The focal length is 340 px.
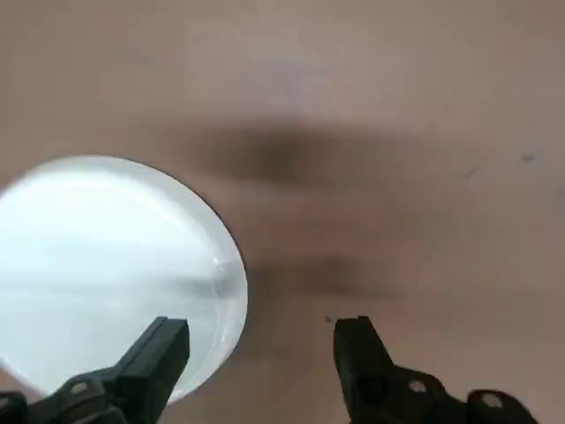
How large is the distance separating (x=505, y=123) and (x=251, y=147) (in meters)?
0.15

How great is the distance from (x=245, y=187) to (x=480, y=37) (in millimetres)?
155

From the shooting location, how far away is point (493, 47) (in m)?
0.18

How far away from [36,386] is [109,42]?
8.82 inches

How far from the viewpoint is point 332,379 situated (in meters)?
0.25

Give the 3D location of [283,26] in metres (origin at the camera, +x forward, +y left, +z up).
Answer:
(0.185, 0.001, 0.103)

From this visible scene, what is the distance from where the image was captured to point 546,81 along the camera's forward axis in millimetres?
189

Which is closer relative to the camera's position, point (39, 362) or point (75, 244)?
point (75, 244)

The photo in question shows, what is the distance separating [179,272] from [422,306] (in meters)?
0.16

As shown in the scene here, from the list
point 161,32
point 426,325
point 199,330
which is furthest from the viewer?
point 426,325

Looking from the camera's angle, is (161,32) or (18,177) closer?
(161,32)

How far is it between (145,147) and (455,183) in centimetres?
19.0

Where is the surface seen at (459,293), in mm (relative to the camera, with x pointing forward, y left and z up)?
(230, -118, -53)

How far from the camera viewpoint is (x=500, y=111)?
7.66 inches

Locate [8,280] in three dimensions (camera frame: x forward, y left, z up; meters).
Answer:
(0.203, 0.166, -0.039)

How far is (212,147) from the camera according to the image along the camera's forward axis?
0.20m

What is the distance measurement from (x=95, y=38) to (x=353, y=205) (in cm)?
17.6

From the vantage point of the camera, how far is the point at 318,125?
20.0 cm

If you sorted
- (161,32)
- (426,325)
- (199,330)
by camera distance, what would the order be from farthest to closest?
1. (426,325)
2. (199,330)
3. (161,32)

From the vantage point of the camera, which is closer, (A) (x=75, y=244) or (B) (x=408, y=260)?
(A) (x=75, y=244)

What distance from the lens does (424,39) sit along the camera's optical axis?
0.18m

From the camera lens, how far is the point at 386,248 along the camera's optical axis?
222 mm

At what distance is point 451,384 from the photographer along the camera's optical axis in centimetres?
25.3
